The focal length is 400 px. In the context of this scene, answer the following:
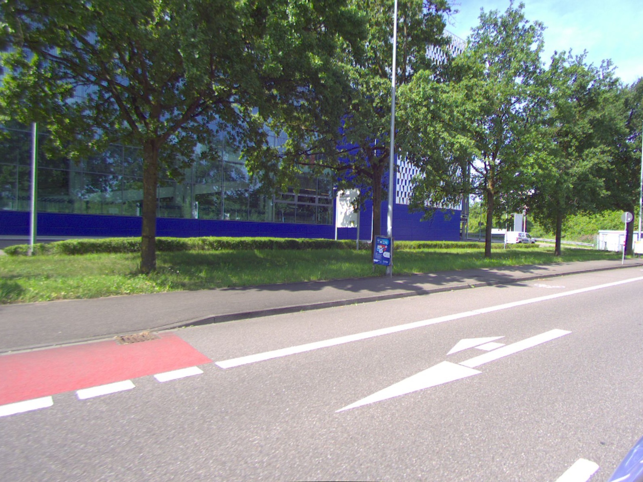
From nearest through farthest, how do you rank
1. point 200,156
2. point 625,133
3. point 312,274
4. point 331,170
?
point 312,274
point 200,156
point 331,170
point 625,133

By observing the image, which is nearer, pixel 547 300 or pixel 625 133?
pixel 547 300

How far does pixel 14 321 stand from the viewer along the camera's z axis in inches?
250

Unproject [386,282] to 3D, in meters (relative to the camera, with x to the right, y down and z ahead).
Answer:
(1.86, 1.15, 11.40)

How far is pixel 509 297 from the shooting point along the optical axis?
9.74m

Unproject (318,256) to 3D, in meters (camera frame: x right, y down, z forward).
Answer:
(-0.12, 0.78, 20.76)

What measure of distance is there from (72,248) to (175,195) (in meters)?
40.1

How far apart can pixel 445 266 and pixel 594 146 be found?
23742 mm

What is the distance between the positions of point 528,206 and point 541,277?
21.2 meters

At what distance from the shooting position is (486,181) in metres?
23.8

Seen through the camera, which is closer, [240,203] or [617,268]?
[617,268]

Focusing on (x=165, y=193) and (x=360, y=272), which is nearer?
(x=360, y=272)

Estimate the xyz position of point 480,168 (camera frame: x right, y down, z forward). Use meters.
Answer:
(10.33, -4.52, 25.43)

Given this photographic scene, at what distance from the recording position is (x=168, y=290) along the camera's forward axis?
9.04m

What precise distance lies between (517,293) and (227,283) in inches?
302

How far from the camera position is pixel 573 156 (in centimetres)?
2781

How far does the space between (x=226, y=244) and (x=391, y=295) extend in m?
13.2

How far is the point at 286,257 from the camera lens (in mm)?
19269

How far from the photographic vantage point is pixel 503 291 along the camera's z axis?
35.9 ft

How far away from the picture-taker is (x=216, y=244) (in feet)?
67.8

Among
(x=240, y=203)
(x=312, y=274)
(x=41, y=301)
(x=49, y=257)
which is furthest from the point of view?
(x=240, y=203)

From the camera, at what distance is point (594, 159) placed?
1027 inches

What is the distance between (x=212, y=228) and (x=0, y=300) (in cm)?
2859
